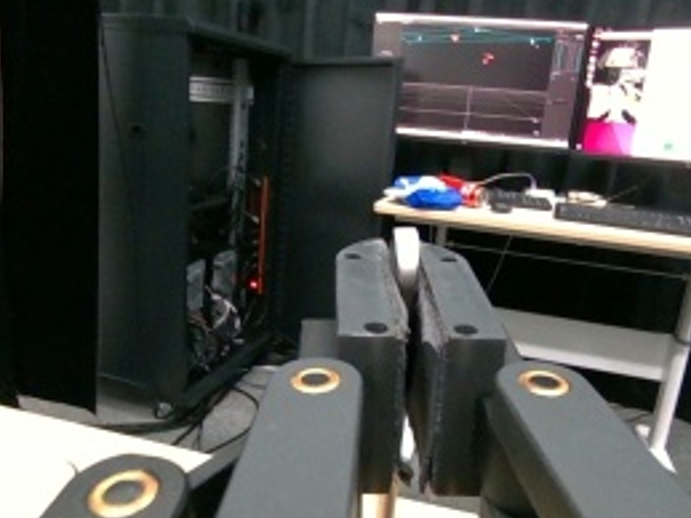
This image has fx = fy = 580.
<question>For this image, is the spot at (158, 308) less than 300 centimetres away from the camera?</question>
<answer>Yep.</answer>
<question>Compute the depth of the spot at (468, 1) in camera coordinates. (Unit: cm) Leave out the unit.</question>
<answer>185.9</answer>
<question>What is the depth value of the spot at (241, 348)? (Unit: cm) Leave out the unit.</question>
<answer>200.5</answer>
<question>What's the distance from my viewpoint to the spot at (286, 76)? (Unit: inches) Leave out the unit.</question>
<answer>77.0</answer>
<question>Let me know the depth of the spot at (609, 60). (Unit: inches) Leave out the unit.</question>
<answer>62.2</answer>
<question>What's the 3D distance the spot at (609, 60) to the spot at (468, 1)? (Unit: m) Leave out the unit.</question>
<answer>0.514</answer>
